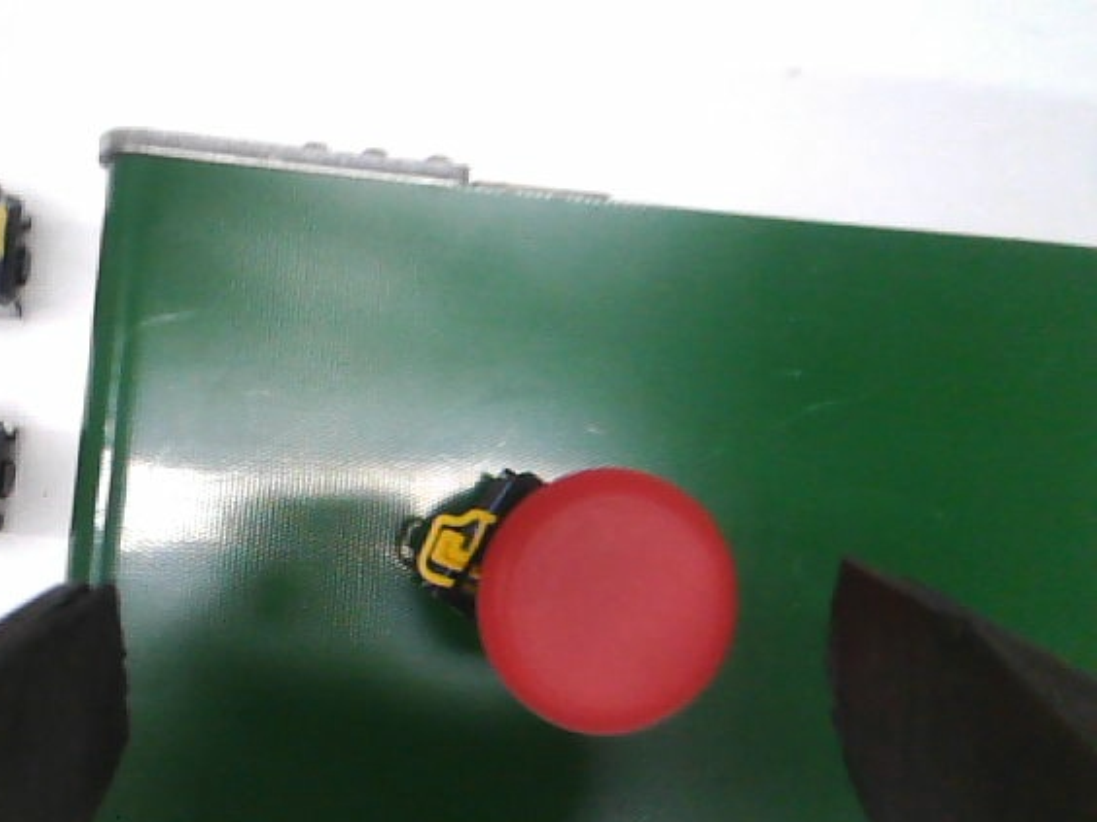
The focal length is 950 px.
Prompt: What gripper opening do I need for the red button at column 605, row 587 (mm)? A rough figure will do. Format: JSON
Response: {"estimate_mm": 40}

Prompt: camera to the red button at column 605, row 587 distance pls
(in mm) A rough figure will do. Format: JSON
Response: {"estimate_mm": 144}

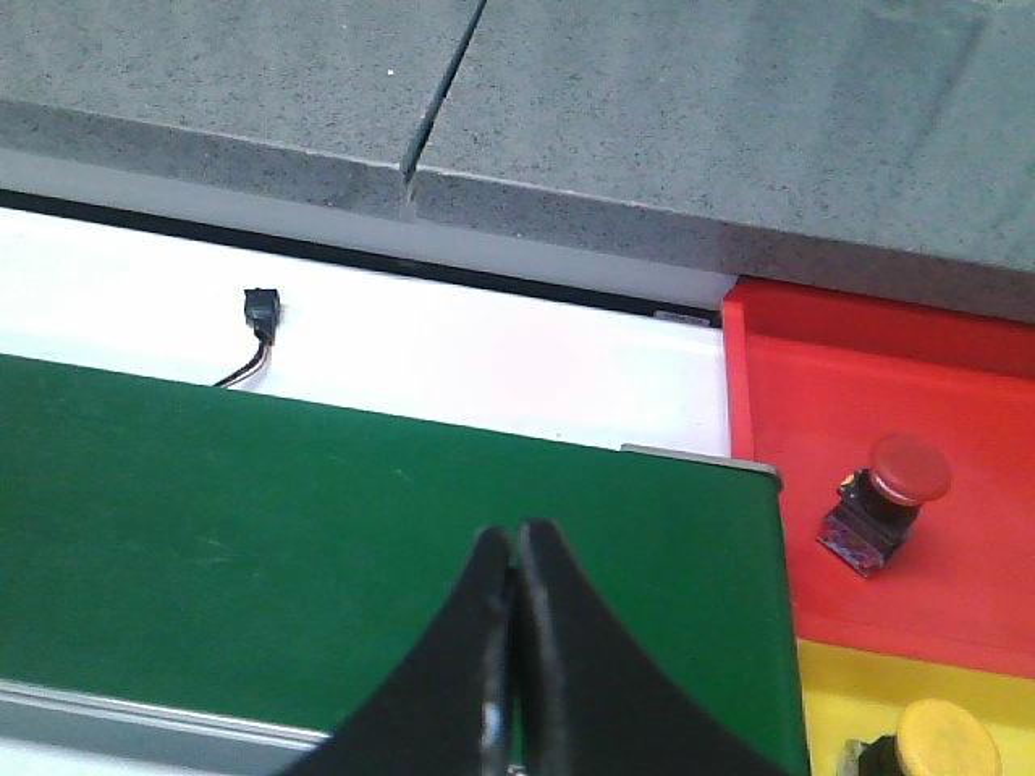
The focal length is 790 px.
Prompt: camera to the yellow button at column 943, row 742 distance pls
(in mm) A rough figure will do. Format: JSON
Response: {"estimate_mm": 299}

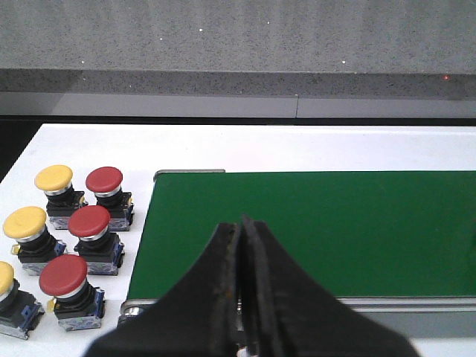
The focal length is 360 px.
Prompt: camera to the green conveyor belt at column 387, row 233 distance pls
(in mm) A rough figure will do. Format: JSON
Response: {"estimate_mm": 343}

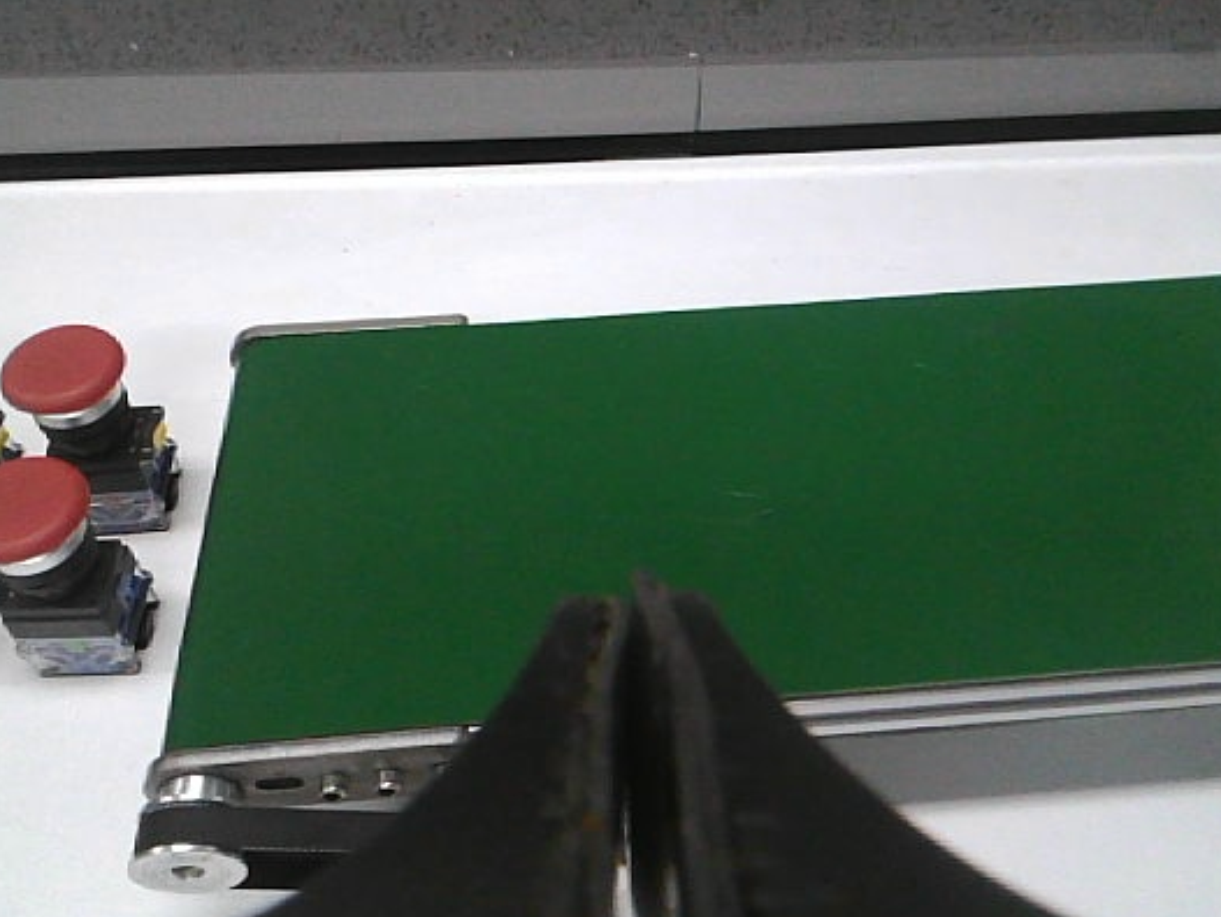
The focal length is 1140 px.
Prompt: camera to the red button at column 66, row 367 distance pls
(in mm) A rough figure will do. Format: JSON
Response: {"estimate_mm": 368}

